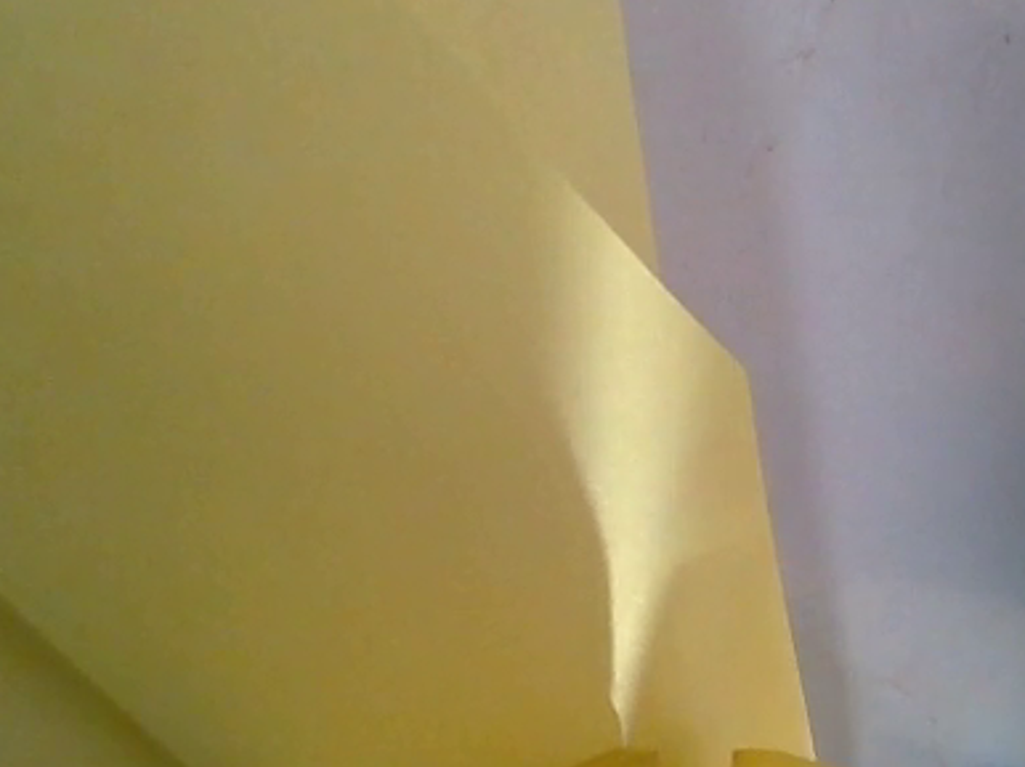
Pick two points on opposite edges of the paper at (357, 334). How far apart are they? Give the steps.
True size ≈ 5.1 cm
Endpoints: (66, 654), (549, 125)
Apparent size = √((549 − 66)² + (654 − 125)²) = 716 px
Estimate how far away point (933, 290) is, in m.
0.144
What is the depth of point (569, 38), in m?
0.085
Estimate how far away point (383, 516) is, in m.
0.077
